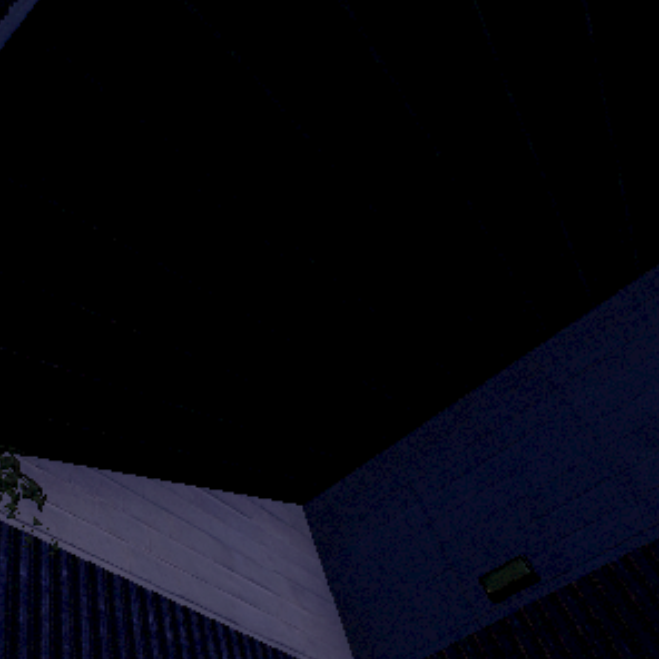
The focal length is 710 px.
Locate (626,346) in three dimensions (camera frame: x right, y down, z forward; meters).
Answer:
(2.81, 0.26, 7.81)

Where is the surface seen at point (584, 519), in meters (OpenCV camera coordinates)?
(2.28, 1.80, 6.93)

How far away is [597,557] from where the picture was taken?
21.8 feet

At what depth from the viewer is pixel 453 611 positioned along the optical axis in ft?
23.1

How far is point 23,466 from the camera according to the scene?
4814mm

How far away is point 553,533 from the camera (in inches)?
276

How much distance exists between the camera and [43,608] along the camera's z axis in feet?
13.2

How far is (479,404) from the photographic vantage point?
8.35m

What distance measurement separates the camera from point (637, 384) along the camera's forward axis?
749 cm

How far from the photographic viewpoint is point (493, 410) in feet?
26.9

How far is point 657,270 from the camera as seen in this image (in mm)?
8149

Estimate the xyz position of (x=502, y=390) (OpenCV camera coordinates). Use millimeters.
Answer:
(1802, 744, 8302)
